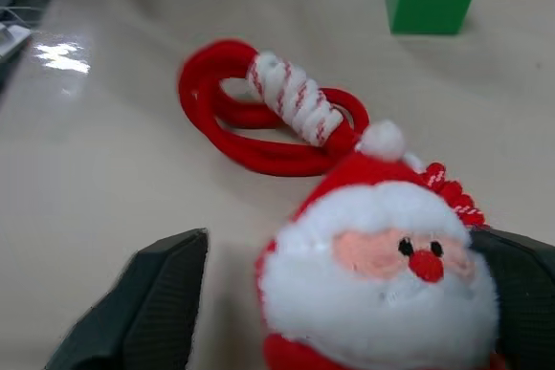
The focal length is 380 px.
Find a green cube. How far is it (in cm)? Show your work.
Pixel: (431, 0)
Opposite edges: (386, 3), (470, 3)
Span in the image = 470 - 386 = 84 px
Real span ≈ 3.6 cm
Depth = focal length × real span / span in the image = 380 × 3.6 / 84 = 16.3 cm
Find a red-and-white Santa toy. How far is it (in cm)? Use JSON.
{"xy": [383, 287], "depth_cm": 7.7}
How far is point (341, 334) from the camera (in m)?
0.075
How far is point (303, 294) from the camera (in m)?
0.079
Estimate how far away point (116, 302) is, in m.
0.063
